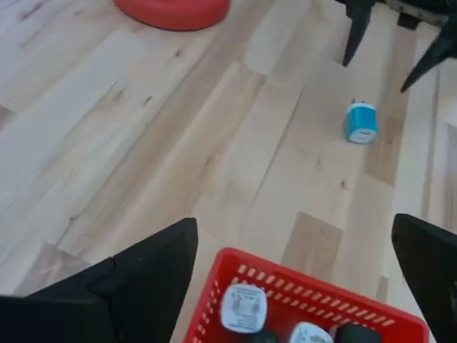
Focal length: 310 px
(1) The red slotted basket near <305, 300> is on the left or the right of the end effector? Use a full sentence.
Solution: For alignment with the red slotted basket near <305, 300>, the direction of travel is right.
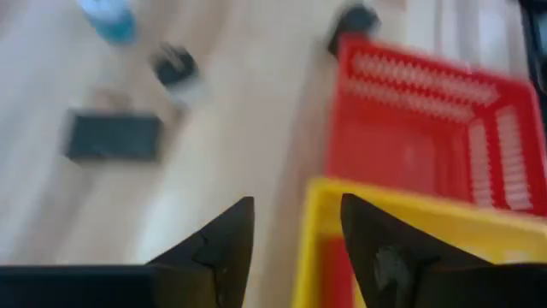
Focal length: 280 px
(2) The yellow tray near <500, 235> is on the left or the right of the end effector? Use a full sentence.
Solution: For alignment with the yellow tray near <500, 235>, the direction of travel is right.
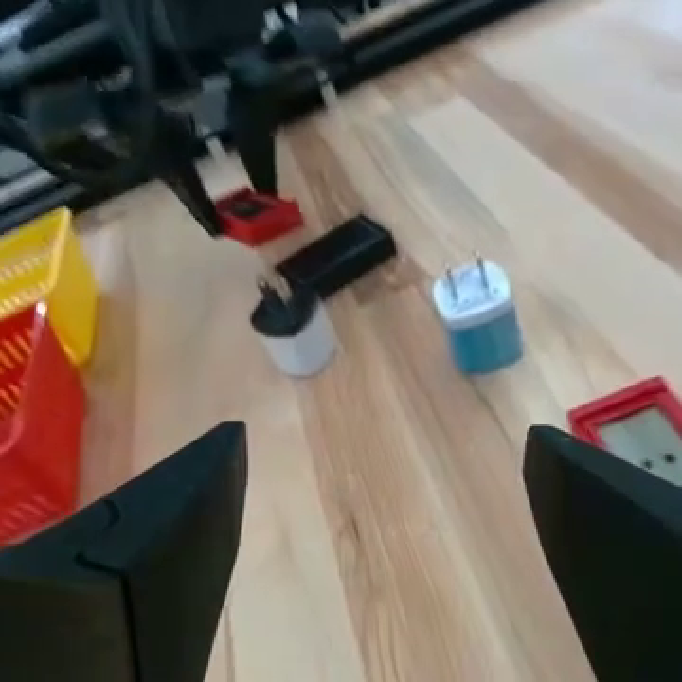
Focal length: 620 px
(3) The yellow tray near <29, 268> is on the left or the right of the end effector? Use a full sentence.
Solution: For alignment with the yellow tray near <29, 268>, the direction of travel is left.
